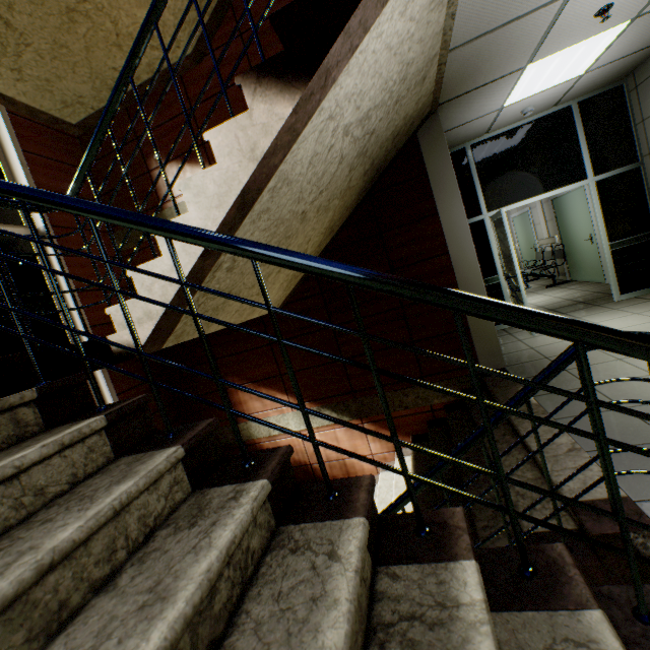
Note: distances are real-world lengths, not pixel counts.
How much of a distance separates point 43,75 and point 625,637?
255 inches

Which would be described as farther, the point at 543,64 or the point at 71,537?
the point at 543,64

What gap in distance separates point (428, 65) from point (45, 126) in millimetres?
5225

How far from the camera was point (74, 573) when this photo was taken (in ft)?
2.58

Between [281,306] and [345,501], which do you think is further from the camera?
[281,306]

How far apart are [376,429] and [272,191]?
3.71 m

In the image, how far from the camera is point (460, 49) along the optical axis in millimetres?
2902

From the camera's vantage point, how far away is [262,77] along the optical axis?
1.67m

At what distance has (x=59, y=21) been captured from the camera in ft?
11.0

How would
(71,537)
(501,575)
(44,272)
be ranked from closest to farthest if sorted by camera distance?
(71,537), (501,575), (44,272)

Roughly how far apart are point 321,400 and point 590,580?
3.47 m

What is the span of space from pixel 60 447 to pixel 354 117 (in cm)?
248

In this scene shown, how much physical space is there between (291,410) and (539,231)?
350 inches

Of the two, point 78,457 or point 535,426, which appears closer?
point 78,457

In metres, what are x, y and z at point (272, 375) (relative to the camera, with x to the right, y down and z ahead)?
(-0.80, 0.77, 4.98)

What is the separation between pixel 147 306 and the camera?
6.83 ft

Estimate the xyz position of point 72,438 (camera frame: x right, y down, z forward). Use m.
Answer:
(-0.85, 0.38, 1.10)

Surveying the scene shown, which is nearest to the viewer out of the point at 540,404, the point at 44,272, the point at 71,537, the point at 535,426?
the point at 71,537

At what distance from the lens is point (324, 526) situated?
1.05 meters

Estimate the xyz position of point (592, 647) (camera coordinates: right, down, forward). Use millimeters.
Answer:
(684, 824, 830)

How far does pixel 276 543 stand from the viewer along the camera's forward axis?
3.40ft

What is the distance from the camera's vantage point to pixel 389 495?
4055mm

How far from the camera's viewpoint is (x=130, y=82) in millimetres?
1968
